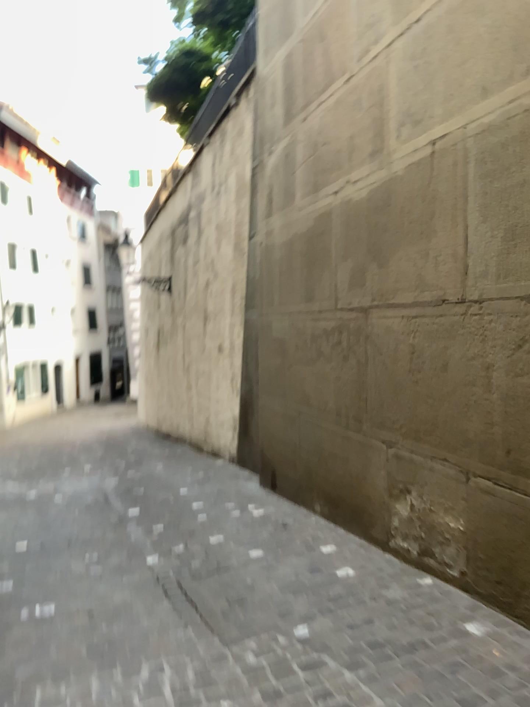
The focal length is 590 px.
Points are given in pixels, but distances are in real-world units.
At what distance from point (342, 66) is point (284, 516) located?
3445 mm

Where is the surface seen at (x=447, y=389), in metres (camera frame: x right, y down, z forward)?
(0.97, 0.23, 3.13)

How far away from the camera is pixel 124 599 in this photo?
339 centimetres

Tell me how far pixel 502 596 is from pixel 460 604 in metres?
0.20

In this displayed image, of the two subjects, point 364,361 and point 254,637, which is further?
point 364,361

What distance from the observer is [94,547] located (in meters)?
4.47

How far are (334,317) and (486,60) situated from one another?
2042mm

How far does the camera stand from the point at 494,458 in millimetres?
2832

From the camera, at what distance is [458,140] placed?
2936mm

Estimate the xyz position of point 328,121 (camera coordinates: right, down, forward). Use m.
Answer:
(0.47, -1.64, 4.33)

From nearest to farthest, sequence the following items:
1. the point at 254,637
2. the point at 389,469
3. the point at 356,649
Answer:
the point at 356,649, the point at 254,637, the point at 389,469

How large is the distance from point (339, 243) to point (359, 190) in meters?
0.43

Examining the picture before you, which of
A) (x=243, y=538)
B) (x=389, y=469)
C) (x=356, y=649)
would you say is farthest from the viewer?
(x=243, y=538)

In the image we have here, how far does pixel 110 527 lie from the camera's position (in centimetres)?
497

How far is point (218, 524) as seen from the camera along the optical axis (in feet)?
15.7

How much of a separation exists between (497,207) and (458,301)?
517 mm

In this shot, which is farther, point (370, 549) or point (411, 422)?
point (370, 549)

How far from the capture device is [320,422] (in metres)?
4.77

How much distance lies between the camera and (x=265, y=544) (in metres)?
4.16

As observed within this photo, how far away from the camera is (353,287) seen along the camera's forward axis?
4055 mm

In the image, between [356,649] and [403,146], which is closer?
[356,649]

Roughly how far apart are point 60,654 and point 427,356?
237 cm

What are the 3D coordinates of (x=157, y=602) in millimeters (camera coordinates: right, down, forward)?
(-597, 1437, 3314)
